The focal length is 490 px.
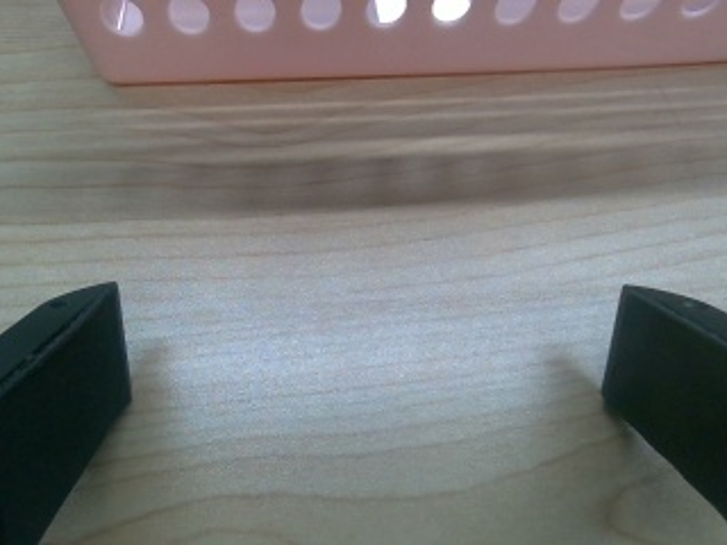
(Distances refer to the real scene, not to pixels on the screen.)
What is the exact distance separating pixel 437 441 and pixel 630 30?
123mm

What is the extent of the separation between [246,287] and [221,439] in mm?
34

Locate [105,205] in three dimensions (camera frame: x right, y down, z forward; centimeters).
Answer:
(-6.5, -1.7, 11.9)

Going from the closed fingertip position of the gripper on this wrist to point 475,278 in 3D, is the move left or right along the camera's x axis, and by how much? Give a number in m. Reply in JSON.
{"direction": "right", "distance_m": 0.026}

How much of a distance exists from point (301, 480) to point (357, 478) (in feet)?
0.04

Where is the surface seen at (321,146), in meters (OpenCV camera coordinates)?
(-0.011, -0.034, 0.132)

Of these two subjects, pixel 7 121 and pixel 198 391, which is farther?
pixel 7 121

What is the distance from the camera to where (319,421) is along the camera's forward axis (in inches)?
3.90

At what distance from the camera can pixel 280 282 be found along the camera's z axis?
11.3 centimetres

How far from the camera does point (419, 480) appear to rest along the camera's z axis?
95 mm

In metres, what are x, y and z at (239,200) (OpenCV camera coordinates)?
(-0.031, -0.018, 0.122)

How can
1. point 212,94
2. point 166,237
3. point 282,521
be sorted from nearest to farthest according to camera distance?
1. point 282,521
2. point 166,237
3. point 212,94

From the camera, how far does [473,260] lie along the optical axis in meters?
0.12

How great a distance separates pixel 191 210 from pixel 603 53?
12.4 centimetres

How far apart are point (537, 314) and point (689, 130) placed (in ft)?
0.25

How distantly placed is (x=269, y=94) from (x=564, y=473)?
119mm

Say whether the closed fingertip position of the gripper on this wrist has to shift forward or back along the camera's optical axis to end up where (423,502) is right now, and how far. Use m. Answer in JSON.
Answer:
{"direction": "back", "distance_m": 0.020}

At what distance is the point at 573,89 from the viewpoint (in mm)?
147

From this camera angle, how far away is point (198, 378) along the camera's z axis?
10.1cm

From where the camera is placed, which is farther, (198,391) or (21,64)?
(21,64)

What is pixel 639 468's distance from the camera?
0.327ft

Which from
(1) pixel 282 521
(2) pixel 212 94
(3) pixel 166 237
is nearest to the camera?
(1) pixel 282 521

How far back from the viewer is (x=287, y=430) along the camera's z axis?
0.10 metres

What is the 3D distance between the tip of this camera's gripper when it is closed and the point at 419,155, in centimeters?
4.5

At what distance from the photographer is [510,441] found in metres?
0.10

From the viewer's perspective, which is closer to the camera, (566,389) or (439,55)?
(566,389)

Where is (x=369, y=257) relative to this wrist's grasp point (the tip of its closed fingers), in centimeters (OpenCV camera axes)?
(0.2, -1.1, 0.3)
